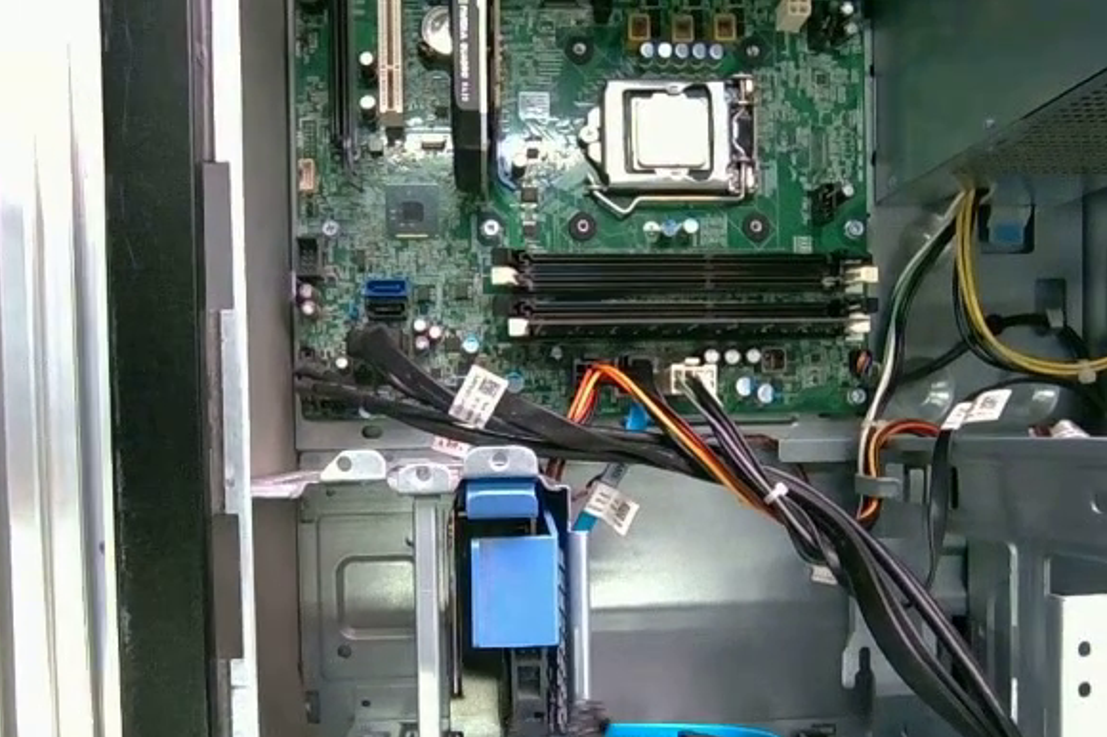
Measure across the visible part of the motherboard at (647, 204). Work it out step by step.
True span: about 24.3 cm
Edge pixels: (296, 204), (867, 204)
Span in pixels = 867 - 296 = 571 px
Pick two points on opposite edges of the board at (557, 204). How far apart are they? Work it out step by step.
True span: about 24.2 cm
Edge pixels: (298, 204), (865, 204)
Span in pixels = 865 - 298 = 567 px
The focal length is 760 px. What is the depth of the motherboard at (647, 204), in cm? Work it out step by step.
Depth = focal length * true span / span in pixels = 760 * 24.3 / 571 = 32.3 cm
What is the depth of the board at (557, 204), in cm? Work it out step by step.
Depth = focal length * true span / span in pixels = 760 * 24.2 / 567 = 32.4 cm
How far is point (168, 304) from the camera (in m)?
0.156
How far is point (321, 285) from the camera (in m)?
0.310
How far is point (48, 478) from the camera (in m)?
0.326
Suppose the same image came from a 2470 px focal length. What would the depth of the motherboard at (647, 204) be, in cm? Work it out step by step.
Depth = focal length * true span / span in pixels = 2470 * 24.3 / 571 = 105.1 cm
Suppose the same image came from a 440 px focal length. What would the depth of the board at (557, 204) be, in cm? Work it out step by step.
Depth = focal length * true span / span in pixels = 440 * 24.2 / 567 = 18.8 cm
